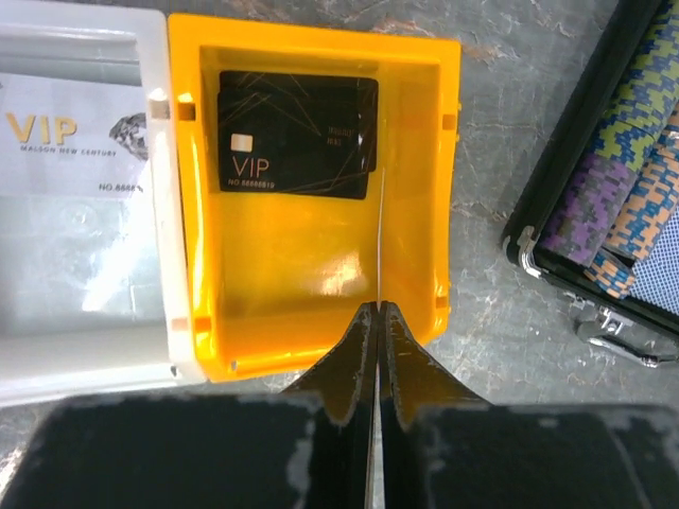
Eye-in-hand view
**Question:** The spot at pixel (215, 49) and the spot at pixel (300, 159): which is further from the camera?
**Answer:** Of the spot at pixel (215, 49) and the spot at pixel (300, 159), the one sitting further away is the spot at pixel (300, 159).

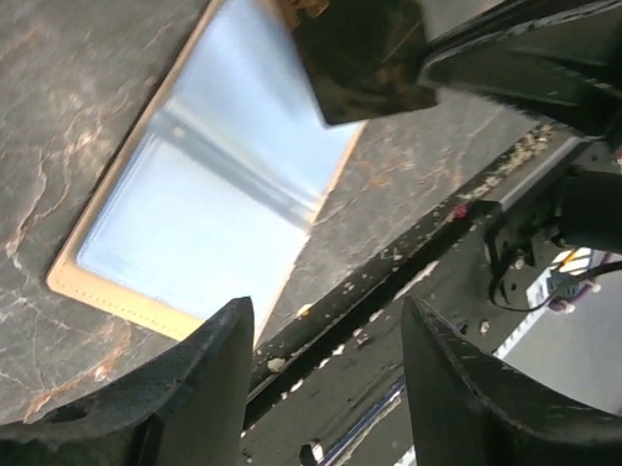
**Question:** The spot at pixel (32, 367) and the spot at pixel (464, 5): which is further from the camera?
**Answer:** Of the spot at pixel (32, 367) and the spot at pixel (464, 5), the one sitting further away is the spot at pixel (464, 5).

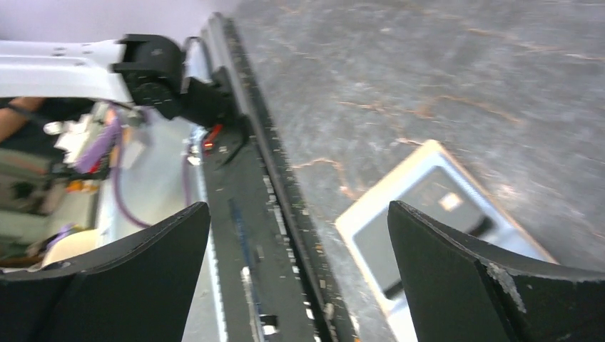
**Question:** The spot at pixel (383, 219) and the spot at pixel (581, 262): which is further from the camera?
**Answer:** Of the spot at pixel (383, 219) and the spot at pixel (581, 262), the one sitting further away is the spot at pixel (383, 219).

